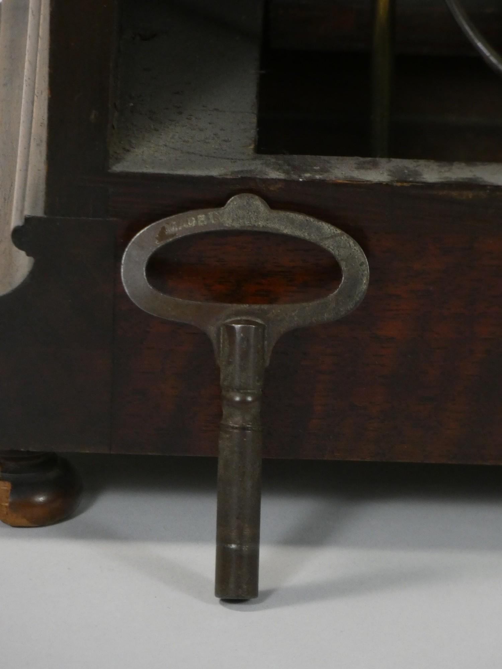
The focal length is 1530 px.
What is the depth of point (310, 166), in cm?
26.4
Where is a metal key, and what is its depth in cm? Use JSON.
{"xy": [242, 357], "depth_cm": 25.3}
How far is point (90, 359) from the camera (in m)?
0.269
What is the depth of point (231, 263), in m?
0.264
